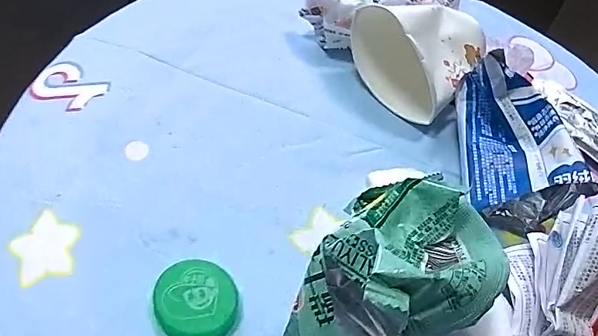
If you stood in front of the camera facing into its lens, which hand would be on the side of the paper cup at (x=412, y=52): left or right?
Answer: Left
For an observer way out past the green snack wrapper at (x=416, y=268) and the paper cup at (x=412, y=52), facing the camera, which would be the background object, the green snack wrapper at (x=416, y=268) or the paper cup at (x=412, y=52)?
Answer: The green snack wrapper
Turn the image a quarter turn anticlockwise: which of the paper cup at (x=412, y=52) or the green snack wrapper at (x=416, y=268) is then nearer the right-hand edge?
Answer: The green snack wrapper
If a vertical crop line were drawn between the green snack wrapper at (x=416, y=268) and the green bottle cap at (x=193, y=292), which side, left or right, should you keep to retain the green bottle cap at (x=193, y=292)?
Answer: Left
A gripper sweeps horizontally across the image from the right edge to the left edge. Which does it pass first, the green snack wrapper at (x=416, y=268) or the green bottle cap at (x=193, y=292)?
Answer: The green snack wrapper
If a lamp at the camera lit two equally pale objects, which would get more light, the green snack wrapper at (x=416, y=268) or the paper cup at (x=412, y=52)?
Answer: The green snack wrapper
